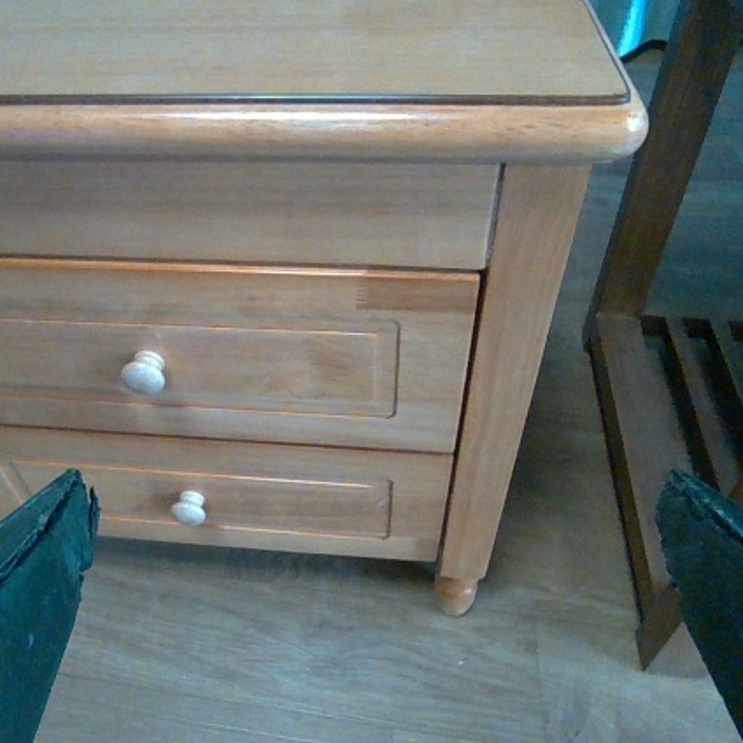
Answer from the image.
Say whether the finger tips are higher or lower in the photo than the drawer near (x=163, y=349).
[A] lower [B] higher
[A] lower
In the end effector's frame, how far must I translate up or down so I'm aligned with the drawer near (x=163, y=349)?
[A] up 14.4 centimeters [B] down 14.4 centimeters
[B] down 14.4 centimeters
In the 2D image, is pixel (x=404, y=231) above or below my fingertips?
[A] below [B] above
[B] above
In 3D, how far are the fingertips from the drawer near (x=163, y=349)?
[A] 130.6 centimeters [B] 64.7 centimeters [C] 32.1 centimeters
[C] 32.1 centimeters
